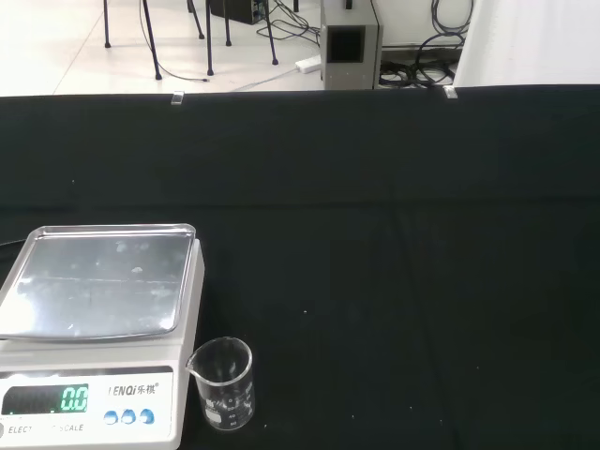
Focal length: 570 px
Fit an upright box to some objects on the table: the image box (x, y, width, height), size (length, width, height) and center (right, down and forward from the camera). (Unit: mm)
- clear glass beaker: [186, 338, 69, 92]; [56, 55, 73]; [-71, 150, 534] mm

